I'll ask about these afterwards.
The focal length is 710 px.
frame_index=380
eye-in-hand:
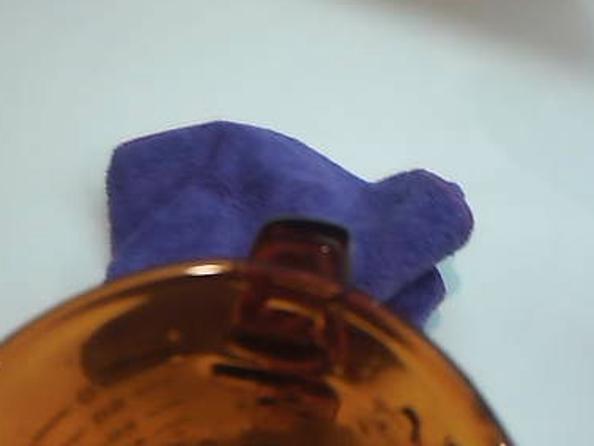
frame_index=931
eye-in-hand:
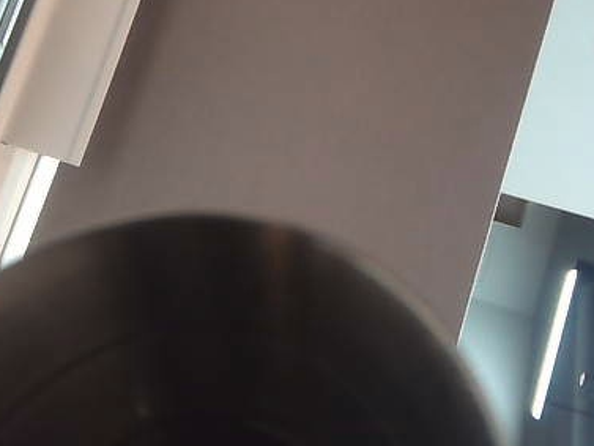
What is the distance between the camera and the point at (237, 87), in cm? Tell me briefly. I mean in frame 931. 53.7 cm from the camera.
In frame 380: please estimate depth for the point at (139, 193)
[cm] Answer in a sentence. It's about 29.8 cm away.
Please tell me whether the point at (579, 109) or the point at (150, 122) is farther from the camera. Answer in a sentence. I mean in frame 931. The point at (579, 109) is further away.
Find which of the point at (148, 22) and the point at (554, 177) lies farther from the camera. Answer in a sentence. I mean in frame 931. The point at (554, 177) is further.
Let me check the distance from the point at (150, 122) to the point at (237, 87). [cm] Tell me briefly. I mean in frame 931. Roughly 7.1 cm.
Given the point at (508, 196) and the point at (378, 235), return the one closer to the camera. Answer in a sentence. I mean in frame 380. I'd say the point at (378, 235).
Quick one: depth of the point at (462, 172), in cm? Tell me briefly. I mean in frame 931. Looks like 50.6 cm.
